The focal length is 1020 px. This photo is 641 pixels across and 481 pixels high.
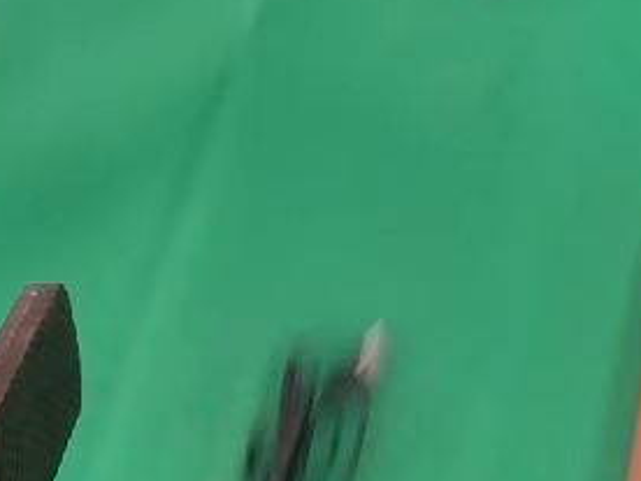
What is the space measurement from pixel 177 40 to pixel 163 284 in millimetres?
115

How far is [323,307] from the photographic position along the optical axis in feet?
1.530

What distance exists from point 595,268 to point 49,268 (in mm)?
270

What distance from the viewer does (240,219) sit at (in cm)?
46.2

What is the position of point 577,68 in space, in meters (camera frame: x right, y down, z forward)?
(0.137, -0.092, 0.540)

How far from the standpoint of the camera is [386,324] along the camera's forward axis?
474mm

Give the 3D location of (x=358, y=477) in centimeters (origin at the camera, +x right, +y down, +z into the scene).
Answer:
(1.7, 10.7, 45.5)

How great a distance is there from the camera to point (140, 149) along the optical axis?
0.454m

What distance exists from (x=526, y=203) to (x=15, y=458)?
1.379 ft

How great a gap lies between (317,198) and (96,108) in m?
0.108

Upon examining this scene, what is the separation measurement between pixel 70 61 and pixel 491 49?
0.213 meters

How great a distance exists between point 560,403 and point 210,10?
0.254 metres

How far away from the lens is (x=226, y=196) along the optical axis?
0.462 meters

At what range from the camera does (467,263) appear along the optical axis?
0.495 meters

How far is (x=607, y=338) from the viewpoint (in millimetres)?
511

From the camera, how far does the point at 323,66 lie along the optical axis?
0.493 m

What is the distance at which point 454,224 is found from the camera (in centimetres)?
49.7

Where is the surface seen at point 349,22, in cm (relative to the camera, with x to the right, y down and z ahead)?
(1.4, -10.8, 50.3)
